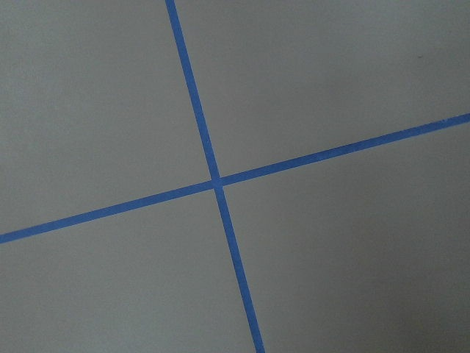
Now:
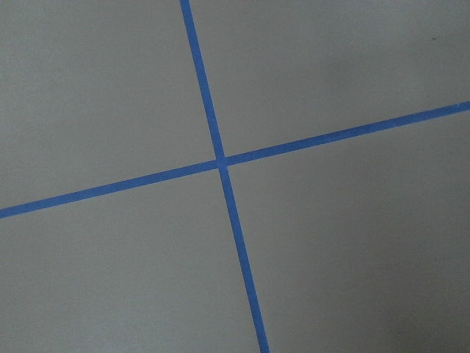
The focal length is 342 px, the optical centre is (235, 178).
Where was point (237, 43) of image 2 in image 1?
[229, 66]
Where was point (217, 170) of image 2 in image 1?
[212, 190]
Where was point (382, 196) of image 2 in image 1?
[374, 211]
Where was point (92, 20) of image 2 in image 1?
[89, 48]
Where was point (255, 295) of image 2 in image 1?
[254, 312]
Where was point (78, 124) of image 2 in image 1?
[77, 149]
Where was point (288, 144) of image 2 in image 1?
[282, 163]
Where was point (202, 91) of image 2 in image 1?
[196, 114]
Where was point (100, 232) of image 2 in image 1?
[100, 254]
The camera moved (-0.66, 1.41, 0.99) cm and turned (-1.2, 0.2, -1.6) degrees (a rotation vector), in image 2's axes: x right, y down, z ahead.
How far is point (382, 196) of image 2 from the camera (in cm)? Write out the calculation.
In image 1: (374, 211)
Lens distortion: small
Corrected for the turn = (374, 211) rotated by (1.2, -0.2, 1.6) degrees = (371, 208)
Disparity in y = 208 - 196 = 12 px
Pixels from centre = 208 - 178 = 30 px
Depth = (focal length * move down - pixels from centre * move ahead) / disparity = (342 * 1.41 - 30 * 0.99) / 12 = (482.22 - 29.7) / 12 = 452.52 / 12 = 37.7 cm
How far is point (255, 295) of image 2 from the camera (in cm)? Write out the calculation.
In image 1: (254, 312)
Lens distortion: small
Corrected for the turn = (254, 312) rotated by (1.2, -0.2, 1.6) degrees = (249, 304)
Disparity in y = 304 - 295 = 9 px, too small to triangulate
Estimated depth: about 38.3 cm
